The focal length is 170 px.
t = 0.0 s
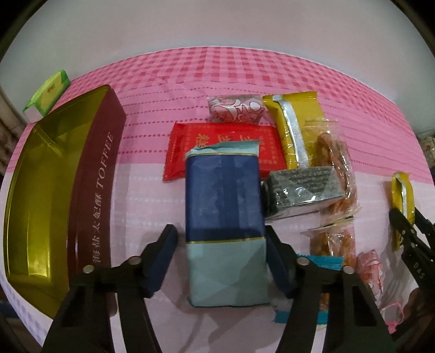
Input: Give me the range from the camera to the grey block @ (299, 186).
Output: 9.9 cm
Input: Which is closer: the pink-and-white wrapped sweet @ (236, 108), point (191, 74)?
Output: the pink-and-white wrapped sweet @ (236, 108)
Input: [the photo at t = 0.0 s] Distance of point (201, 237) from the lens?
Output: 9.8 cm
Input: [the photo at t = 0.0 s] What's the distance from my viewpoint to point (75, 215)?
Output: 7.9 cm
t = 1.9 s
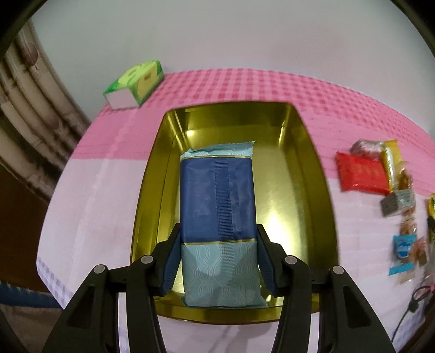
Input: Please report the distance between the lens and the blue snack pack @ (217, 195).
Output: 10.8 cm
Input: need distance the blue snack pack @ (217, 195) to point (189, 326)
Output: 13.9 cm
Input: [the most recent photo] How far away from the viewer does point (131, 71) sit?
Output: 29.3 cm
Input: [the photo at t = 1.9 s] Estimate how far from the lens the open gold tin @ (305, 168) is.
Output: 17.6 cm
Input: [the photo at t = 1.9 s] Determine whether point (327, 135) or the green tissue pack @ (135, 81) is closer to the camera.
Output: point (327, 135)
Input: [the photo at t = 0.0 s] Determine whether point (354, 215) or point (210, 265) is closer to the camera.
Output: point (210, 265)
